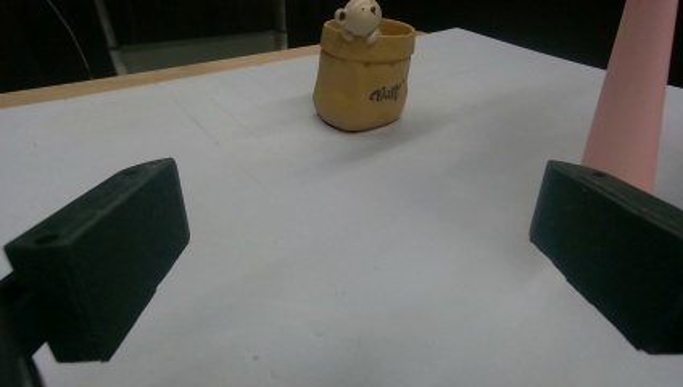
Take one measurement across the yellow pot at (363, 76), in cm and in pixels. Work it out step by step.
Actual size ≈ 7.5 cm
Edge pixels: (319, 60), (408, 72)
Apparent size = sqrt((408 - 319)^2 + (72 - 60)^2) = 90 px
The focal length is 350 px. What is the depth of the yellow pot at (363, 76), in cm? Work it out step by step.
Depth = focal length * actual size / apparent size = 350 * 7.5 / 90 = 29.2 cm
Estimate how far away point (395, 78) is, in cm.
28.7
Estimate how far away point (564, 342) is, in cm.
15.7
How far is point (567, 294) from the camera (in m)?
0.18
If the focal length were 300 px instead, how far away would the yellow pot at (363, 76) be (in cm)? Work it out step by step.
Depth = focal length * actual size / apparent size = 300 * 7.5 / 90 = 25.0 cm
